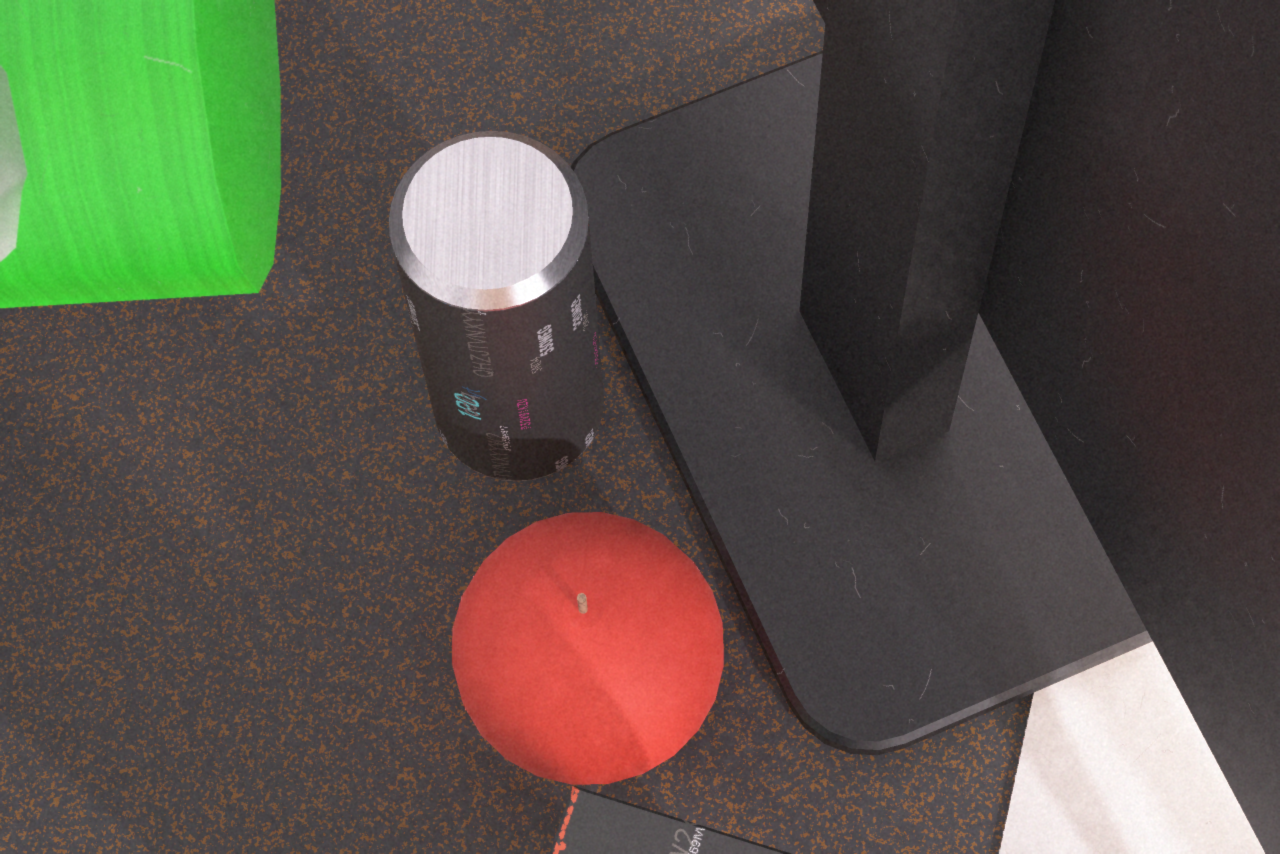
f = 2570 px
[request] Give me the depth of the surface at (729, 764). Measure in inches. Answer in JSON.
[reply] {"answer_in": 29.8}
[request] How far back from the lens is the can located at (502, 301)? Measure in inches. Answer in JSON.
[reply] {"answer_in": 26.4}
[request] Tell me if the surface at (628, 699) is farther away than the surface at (936, 61). Answer in JSON.
[reply] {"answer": true}
